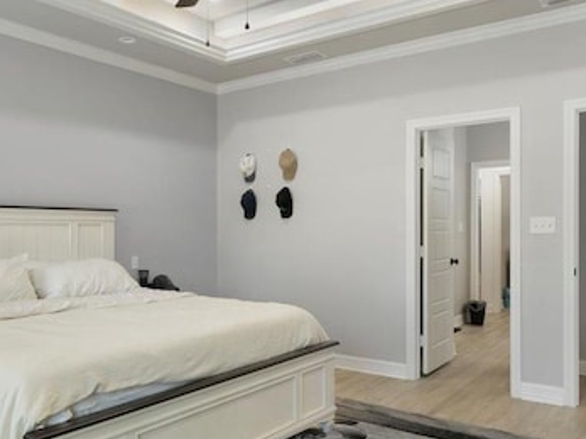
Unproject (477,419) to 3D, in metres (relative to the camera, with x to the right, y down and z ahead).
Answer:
(1.20, 1.32, 3.89)

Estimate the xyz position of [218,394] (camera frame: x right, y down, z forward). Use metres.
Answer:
(-0.36, 0.83, 2.70)

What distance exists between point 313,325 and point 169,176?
263cm

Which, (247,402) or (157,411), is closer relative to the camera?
(157,411)

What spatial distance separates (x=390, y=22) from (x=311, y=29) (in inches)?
25.9

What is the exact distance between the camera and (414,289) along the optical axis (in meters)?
4.88

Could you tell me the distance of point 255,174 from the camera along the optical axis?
5.76 metres

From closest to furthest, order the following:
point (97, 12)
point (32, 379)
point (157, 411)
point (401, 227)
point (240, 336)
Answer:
1. point (32, 379)
2. point (157, 411)
3. point (240, 336)
4. point (97, 12)
5. point (401, 227)

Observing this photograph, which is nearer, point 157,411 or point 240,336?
point 157,411

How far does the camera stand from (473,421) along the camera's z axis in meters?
3.85

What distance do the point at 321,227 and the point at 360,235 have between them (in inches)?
15.6

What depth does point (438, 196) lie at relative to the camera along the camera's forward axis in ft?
17.4

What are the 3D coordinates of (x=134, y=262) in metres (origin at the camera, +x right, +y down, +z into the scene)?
(-1.45, 0.39, 5.09)

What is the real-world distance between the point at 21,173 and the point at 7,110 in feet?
1.54

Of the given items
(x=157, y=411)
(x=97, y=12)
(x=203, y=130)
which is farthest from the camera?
(x=203, y=130)

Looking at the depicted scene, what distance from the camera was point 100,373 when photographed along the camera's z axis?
2.16 m

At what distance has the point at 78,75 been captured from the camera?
4608 mm

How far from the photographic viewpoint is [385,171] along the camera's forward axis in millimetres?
5019

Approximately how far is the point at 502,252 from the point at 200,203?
4970 millimetres

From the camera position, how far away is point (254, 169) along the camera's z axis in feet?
18.8

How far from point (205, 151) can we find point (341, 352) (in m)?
2.43

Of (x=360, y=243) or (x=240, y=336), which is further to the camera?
(x=360, y=243)

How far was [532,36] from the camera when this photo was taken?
440 centimetres
